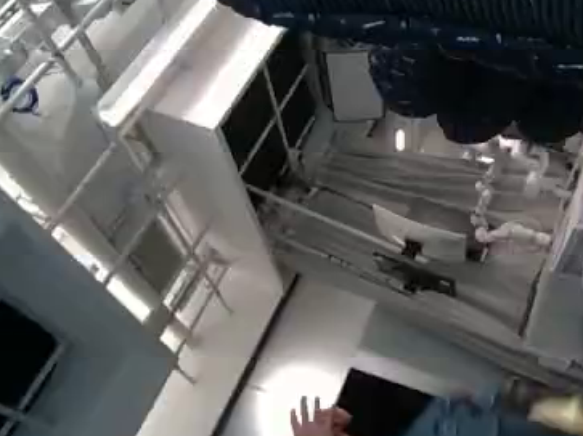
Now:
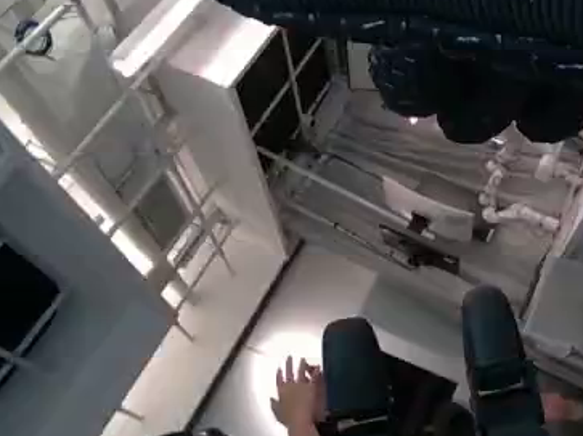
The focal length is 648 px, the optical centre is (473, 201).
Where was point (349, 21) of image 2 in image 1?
on the gripper
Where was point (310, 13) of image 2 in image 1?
on the gripper
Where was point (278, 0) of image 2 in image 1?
on the gripper
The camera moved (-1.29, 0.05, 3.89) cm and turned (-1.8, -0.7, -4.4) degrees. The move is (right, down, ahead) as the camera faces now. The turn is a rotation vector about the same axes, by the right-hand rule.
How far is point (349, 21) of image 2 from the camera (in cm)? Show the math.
Match in image 1: it moves with the camera, so can't triangulate
Depth ≈ 9.2 cm
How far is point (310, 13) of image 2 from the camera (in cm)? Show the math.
Match in image 1: it moves with the camera, so can't triangulate
Depth ≈ 9.3 cm
